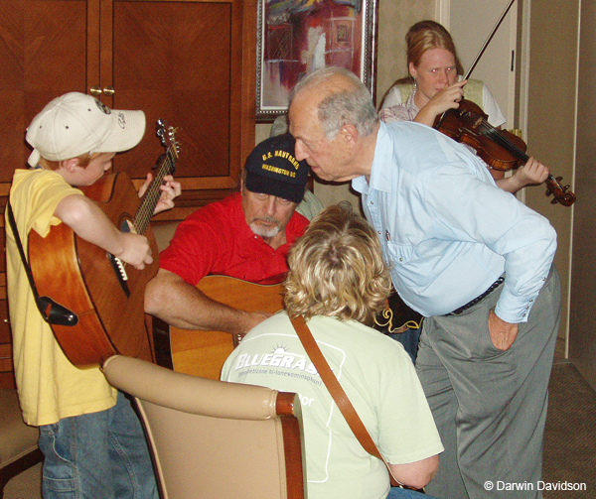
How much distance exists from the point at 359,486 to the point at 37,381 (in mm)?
856

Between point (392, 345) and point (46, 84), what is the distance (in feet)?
6.09

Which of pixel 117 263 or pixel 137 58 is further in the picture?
pixel 137 58

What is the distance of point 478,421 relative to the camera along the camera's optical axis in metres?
1.82

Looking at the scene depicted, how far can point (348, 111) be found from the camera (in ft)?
5.15

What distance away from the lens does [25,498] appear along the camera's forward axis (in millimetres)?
2281

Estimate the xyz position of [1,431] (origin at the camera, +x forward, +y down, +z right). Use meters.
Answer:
(1.86, 0.56, -0.91)

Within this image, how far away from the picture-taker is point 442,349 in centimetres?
183

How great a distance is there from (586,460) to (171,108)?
7.52ft

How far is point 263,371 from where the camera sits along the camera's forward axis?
1184 millimetres

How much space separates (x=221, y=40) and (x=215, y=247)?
1.03m

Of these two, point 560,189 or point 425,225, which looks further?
point 560,189

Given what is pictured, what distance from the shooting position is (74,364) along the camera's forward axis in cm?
150

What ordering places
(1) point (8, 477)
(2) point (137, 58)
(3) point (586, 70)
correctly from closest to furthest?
(1) point (8, 477), (2) point (137, 58), (3) point (586, 70)

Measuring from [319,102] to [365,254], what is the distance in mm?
480

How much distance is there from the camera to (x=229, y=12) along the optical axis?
2.60m

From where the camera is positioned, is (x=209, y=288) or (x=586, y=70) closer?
(x=209, y=288)

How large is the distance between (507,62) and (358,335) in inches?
139

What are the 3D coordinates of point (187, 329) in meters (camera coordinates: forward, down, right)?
(2.02, 0.27, -0.37)

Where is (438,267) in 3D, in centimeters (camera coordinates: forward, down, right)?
(164, 5, 38)

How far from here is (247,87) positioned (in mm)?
2682

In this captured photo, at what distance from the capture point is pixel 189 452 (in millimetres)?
1134

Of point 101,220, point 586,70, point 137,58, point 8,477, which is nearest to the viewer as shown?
point 101,220
